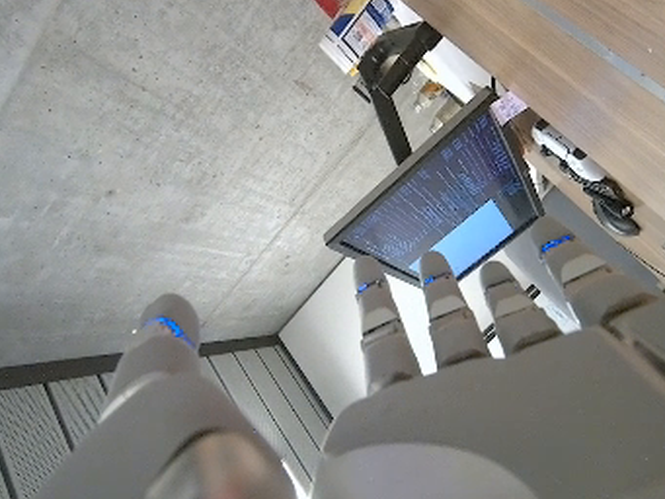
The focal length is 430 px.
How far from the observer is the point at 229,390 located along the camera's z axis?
7.129ft

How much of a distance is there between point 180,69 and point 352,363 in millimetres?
1873

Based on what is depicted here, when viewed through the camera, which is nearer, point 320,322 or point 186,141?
point 186,141

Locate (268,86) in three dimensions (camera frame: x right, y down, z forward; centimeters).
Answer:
(-20.2, -47.7, 138.8)

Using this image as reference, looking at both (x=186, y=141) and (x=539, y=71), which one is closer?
(x=539, y=71)

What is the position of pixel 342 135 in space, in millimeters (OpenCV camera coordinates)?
(45, -441, 1816)

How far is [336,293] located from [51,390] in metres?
1.54

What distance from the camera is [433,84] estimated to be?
1.60m

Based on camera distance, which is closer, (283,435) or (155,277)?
(155,277)

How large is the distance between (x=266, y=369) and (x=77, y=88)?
5.822ft

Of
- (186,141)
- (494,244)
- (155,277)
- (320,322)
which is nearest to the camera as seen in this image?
(494,244)

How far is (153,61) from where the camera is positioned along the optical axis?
1.10 m

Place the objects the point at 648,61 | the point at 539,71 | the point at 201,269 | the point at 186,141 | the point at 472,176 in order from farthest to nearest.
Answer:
the point at 201,269
the point at 186,141
the point at 472,176
the point at 539,71
the point at 648,61

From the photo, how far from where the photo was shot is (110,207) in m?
1.32

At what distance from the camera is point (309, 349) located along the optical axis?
2.73 m

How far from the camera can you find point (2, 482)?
1.28 meters

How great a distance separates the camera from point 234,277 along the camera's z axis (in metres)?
2.04

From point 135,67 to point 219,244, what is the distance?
2.686 feet

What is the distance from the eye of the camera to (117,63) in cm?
105.2

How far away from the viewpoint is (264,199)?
5.825ft

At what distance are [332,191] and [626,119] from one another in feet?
5.53

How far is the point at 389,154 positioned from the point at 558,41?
1779 millimetres

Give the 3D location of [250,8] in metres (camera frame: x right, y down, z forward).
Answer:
(-0.217, -0.593, 1.169)
